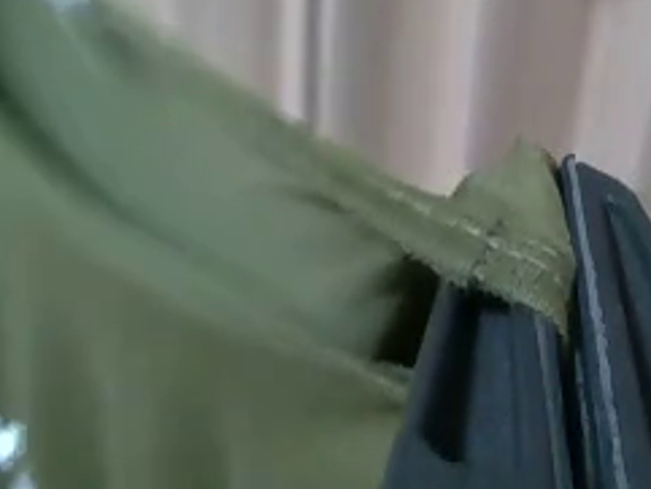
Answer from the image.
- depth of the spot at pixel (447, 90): 847 millimetres
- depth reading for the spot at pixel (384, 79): 867 millimetres
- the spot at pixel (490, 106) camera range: 817 millimetres
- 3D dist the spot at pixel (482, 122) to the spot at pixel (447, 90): 48 millimetres
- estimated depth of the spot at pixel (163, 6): 973 millimetres
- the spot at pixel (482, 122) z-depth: 833 millimetres
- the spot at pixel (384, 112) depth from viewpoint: 886 millimetres
